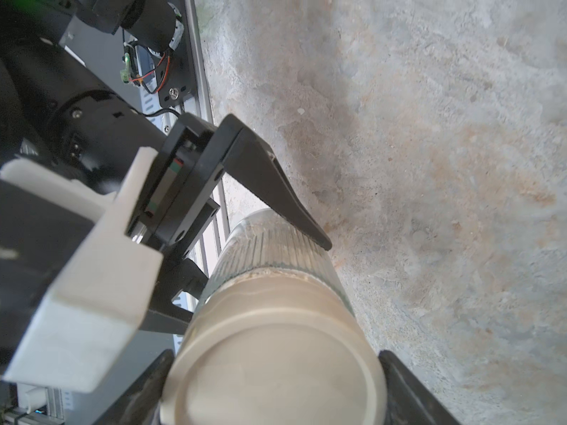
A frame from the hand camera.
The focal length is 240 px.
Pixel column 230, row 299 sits 8.2 centimetres from the camera.
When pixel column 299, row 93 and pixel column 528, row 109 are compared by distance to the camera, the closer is pixel column 528, row 109.
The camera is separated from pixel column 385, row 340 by 25.9 centimetres.
